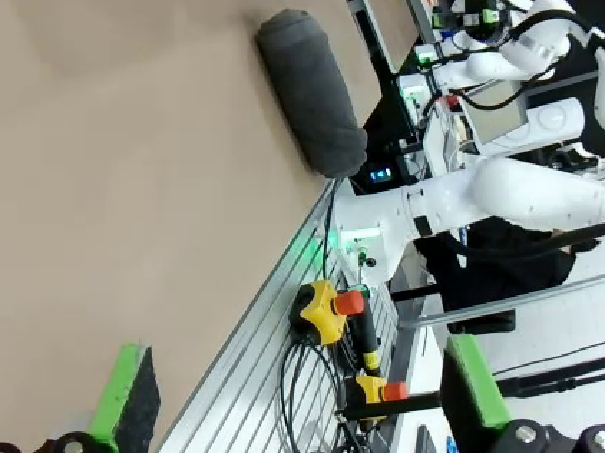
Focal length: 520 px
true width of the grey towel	8 centimetres
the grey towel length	21 centimetres
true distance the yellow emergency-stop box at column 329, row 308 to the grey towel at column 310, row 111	34 centimetres
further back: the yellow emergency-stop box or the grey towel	the yellow emergency-stop box
